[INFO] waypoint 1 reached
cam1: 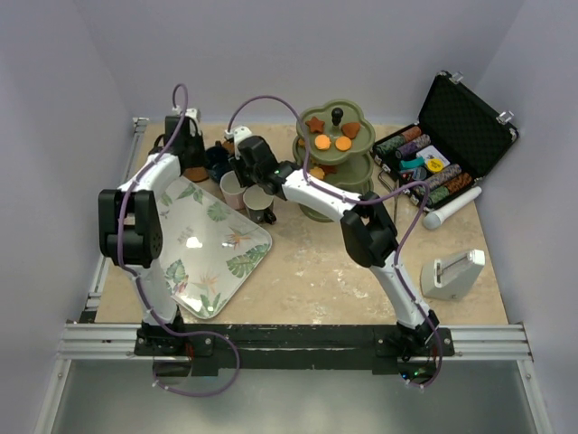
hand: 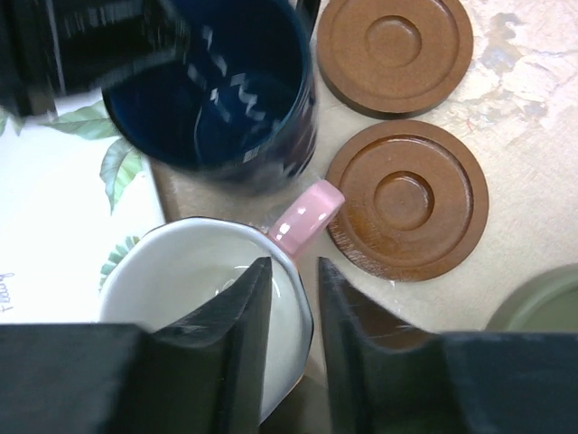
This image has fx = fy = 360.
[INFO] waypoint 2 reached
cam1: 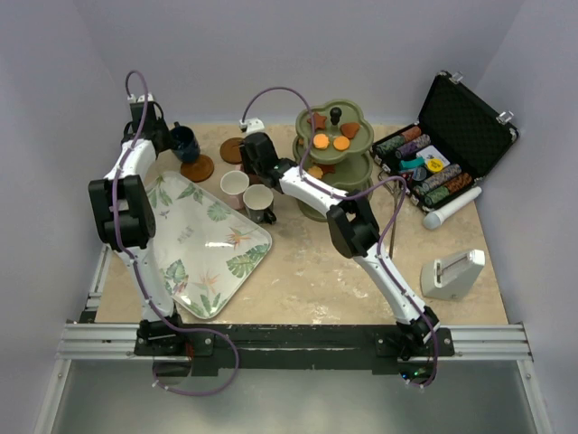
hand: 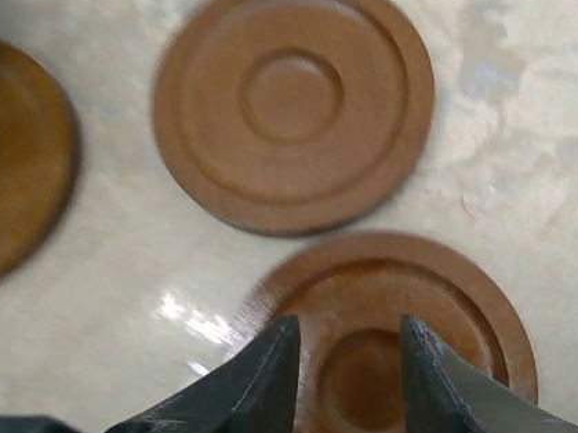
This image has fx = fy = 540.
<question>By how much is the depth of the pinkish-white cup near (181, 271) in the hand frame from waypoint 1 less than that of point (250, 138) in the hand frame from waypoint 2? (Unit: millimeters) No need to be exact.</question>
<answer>57</answer>
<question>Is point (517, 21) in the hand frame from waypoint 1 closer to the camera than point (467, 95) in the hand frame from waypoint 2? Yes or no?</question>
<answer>No.</answer>
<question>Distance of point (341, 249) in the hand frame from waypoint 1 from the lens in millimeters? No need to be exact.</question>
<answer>236</answer>
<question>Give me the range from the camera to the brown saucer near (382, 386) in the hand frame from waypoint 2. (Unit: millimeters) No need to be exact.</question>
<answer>183</answer>
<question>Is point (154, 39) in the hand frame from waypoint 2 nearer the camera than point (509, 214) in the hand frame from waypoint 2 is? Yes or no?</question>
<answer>No.</answer>
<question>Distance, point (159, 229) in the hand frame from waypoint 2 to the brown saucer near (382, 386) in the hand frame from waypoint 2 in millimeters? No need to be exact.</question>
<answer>105</answer>
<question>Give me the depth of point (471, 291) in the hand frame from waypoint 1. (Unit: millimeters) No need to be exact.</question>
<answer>237</answer>
